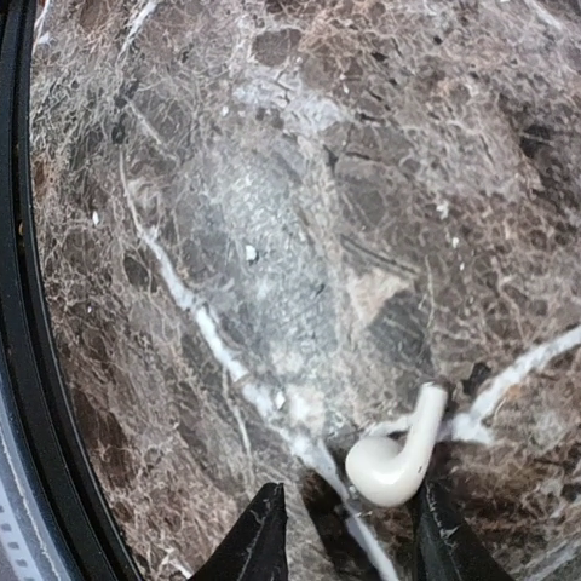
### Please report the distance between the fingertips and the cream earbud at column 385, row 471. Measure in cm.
1.3 centimetres

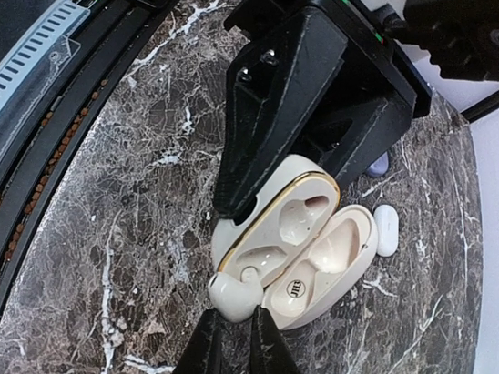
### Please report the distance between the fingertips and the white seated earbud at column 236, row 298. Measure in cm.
1.1 centimetres

